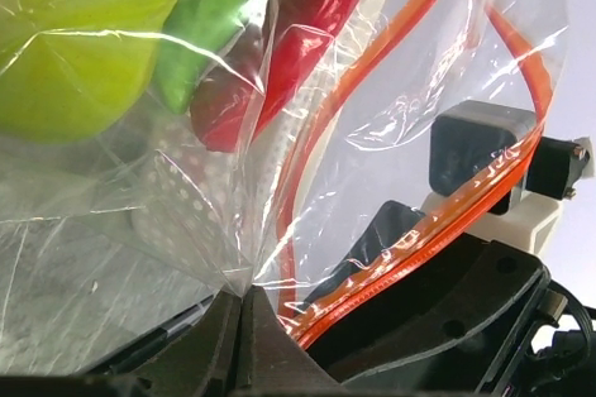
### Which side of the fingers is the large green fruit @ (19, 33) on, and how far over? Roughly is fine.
I'd say 8 cm to the left.

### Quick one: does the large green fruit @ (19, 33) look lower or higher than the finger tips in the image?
The large green fruit @ (19, 33) is higher in the image.

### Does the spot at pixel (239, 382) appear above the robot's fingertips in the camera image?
No.

